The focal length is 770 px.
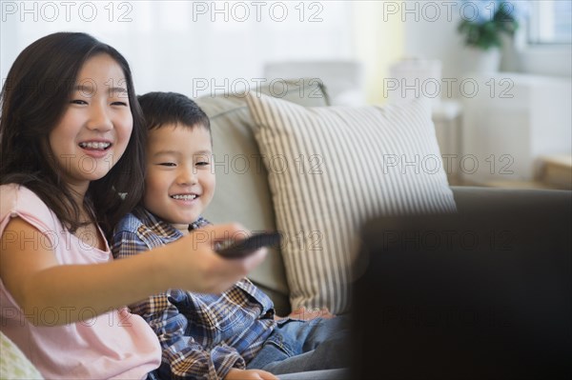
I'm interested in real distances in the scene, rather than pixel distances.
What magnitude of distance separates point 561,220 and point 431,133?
1159 mm

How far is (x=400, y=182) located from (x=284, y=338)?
52cm

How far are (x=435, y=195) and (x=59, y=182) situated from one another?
2.94 feet

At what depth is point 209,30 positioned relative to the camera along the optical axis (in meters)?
4.10

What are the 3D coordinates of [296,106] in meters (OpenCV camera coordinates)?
(0.02, -0.19, 1.78)

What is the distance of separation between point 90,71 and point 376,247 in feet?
2.22

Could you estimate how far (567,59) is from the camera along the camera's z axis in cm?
389

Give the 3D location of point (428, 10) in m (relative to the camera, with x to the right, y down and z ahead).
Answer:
(0.86, -1.08, 4.62)

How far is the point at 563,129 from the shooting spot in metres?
3.69

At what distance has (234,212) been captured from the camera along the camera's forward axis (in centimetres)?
165

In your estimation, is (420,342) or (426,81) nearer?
(420,342)

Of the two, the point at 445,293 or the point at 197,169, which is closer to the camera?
the point at 445,293

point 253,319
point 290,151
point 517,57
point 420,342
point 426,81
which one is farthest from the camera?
point 517,57

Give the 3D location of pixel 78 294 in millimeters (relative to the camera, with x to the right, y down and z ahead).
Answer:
(-230, 116, 855)

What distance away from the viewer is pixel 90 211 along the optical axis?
1223 millimetres

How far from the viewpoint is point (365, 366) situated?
24.3 inches

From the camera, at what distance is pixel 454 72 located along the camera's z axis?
4617mm

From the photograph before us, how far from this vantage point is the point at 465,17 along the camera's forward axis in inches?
177

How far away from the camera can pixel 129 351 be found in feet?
3.66

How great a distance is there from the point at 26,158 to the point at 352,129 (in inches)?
32.6

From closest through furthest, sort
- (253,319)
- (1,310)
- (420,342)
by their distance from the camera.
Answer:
1. (420,342)
2. (1,310)
3. (253,319)

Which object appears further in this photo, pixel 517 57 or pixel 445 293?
pixel 517 57

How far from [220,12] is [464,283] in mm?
3629
